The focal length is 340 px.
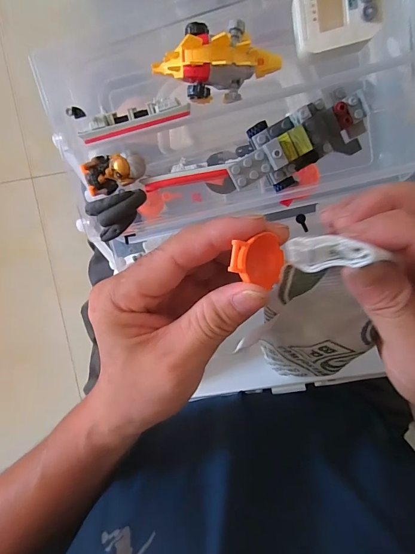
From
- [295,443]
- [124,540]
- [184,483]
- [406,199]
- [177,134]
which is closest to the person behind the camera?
[406,199]

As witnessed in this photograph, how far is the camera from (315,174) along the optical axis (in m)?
0.256

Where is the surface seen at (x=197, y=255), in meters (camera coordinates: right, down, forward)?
(-0.005, -0.011, 0.176)

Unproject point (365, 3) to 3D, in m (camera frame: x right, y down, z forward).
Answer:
(0.082, -0.143, 0.178)

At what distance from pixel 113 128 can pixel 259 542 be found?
257 millimetres

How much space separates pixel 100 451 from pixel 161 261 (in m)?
0.139

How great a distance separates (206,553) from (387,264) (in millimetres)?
172

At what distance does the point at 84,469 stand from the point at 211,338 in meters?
0.142

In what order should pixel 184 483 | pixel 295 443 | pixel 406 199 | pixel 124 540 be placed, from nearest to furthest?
pixel 406 199
pixel 124 540
pixel 184 483
pixel 295 443

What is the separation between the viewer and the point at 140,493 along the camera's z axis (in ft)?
0.739

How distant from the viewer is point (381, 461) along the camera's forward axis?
0.246 meters

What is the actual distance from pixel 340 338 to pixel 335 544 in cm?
11.3

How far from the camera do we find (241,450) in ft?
0.805

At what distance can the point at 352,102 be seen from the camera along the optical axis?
202 mm

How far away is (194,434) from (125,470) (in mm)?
58

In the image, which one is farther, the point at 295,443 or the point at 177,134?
the point at 177,134

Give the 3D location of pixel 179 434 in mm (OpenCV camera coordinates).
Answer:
(-23, 129, 278)

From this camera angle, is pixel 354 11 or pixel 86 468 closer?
pixel 354 11

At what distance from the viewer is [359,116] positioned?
20.3 cm

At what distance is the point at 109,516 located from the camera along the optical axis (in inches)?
8.57

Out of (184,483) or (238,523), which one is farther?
(184,483)

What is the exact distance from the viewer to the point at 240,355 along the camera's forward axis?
0.386m

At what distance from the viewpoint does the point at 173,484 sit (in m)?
0.228
